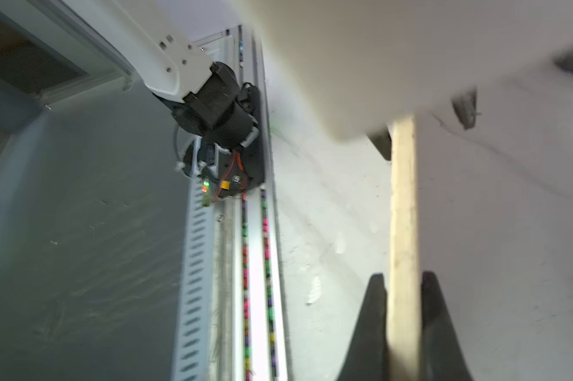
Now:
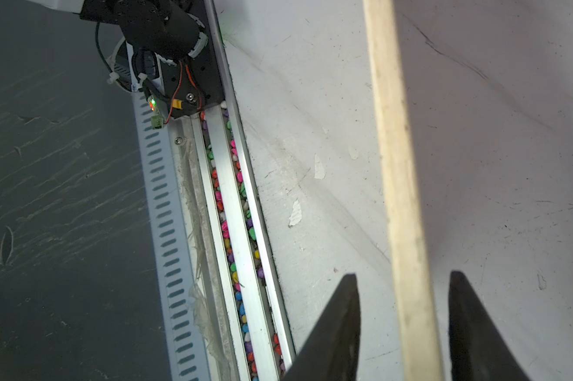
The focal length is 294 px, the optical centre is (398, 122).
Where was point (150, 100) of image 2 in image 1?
[205, 183]
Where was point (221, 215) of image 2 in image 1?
[245, 292]
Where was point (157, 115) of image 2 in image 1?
[207, 195]
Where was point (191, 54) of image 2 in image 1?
[243, 144]
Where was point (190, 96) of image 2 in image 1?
[237, 178]
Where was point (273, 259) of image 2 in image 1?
[288, 341]
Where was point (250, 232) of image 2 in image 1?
[269, 311]
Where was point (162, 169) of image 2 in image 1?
[201, 245]
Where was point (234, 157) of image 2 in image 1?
[265, 234]
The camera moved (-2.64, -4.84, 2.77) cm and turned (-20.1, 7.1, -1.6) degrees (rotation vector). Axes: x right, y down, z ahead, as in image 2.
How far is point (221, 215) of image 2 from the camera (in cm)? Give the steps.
In image 1: (245, 292)
Lens distortion: small, but non-square pixels can throw off triangulation
Depth by eye: about 36.7 cm
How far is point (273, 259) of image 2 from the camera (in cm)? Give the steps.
In image 1: (288, 341)
Lens distortion: small, but non-square pixels can throw off triangulation
Depth by eye: about 34.6 cm
